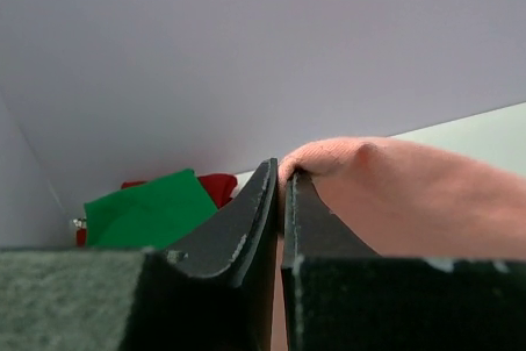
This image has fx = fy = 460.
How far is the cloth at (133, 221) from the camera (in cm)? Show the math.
Physical size ≈ 20.0 cm
Edges: (87, 236), (209, 197)
Size in the image = √((209 - 87)² + (236 - 197)²) = 128 px
Depth = focal length × physical size / size in the image = 460 × 20.0 / 128 = 71.9 cm
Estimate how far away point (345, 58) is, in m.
0.810
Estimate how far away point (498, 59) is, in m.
0.905
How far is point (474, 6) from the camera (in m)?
0.824
